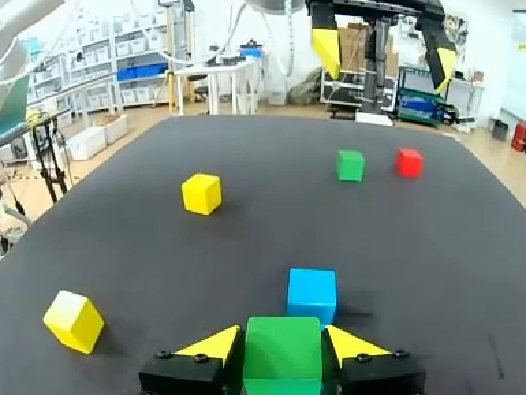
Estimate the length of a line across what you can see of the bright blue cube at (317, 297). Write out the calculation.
Actual size ≈ 3.0 cm
Edge pixels: (287, 297), (336, 297)
Size in the image = 336 − 287 = 49 px
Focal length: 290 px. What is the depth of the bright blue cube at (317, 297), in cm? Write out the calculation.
Depth = focal length × actual size ÷ size in the image = 290 × 3.0 ÷ 49 = 17.8 cm
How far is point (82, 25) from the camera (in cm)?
293.3
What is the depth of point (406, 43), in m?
3.383
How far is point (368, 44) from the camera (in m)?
2.052
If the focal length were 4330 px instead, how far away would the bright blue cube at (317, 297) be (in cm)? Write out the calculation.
Depth = focal length × actual size ÷ size in the image = 4330 × 3.0 ÷ 49 = 265.1 cm
